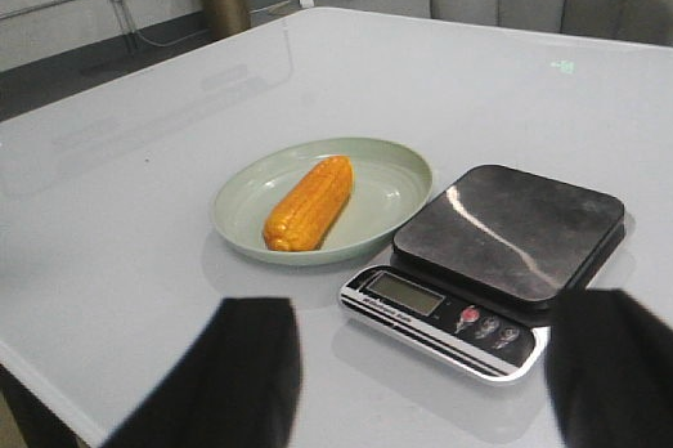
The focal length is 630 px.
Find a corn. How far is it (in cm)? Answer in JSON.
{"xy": [299, 223], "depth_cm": 49.9}
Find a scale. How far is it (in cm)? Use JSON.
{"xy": [510, 238], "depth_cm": 45.6}
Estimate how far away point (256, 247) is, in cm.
49.0
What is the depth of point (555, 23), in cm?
126.8
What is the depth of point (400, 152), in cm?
61.8
